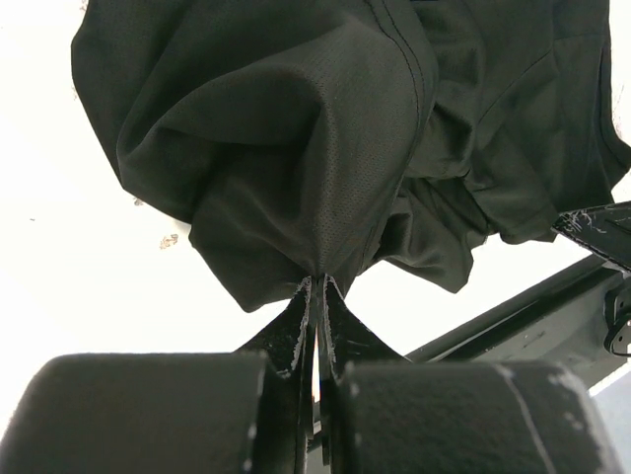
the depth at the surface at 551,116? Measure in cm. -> 26.1 centimeters
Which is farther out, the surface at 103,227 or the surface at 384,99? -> The surface at 103,227
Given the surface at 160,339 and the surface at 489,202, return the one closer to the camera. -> The surface at 160,339
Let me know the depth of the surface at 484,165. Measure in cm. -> 23.7 centimeters
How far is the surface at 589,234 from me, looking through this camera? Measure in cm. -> 27.1 centimeters
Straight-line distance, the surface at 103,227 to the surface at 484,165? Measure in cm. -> 21.6 centimeters
